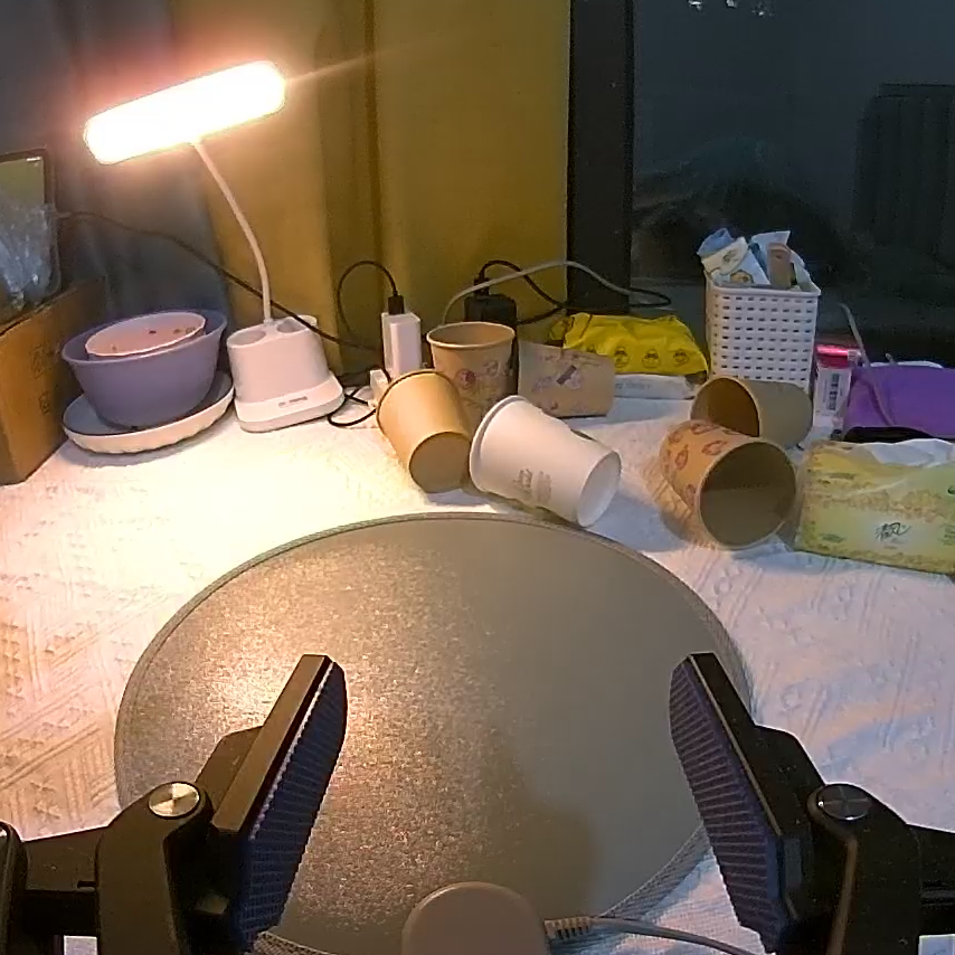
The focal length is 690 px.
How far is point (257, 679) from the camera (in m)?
0.328
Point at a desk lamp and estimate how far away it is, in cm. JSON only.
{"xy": [283, 381], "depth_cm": 63.0}
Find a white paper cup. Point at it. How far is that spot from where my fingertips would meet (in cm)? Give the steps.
Where the fingertips would meet: pixel (516, 676), depth ≈ 12.9 cm
White paper cup: pixel (531, 457), depth ≈ 44.2 cm
Forward = object depth - fingertip depth = 44.2 - 12.9 = 31.3 cm
Right of the fingertips ≈ 1.2 cm
Down from the fingertips ≈ -5.5 cm
Total distance = sqrt(forward^2 + right^2 + down^2) = sqrt(31.3^2 + 1.2^2 + (-5.5)^2) = 31.8 cm
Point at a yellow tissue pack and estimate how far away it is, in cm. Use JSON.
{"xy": [867, 508], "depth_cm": 38.2}
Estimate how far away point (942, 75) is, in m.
0.641
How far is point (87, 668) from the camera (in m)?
0.328
